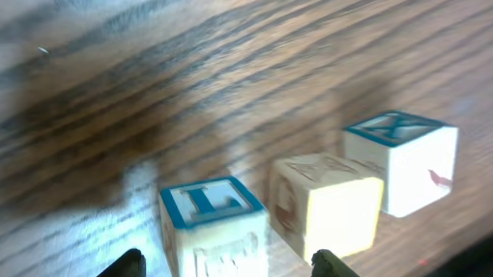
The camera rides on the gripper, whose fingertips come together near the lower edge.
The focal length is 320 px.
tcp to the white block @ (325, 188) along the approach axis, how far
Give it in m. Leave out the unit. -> 0.020
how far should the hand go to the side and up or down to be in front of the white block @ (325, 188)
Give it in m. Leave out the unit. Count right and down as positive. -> (+0.035, -0.016)
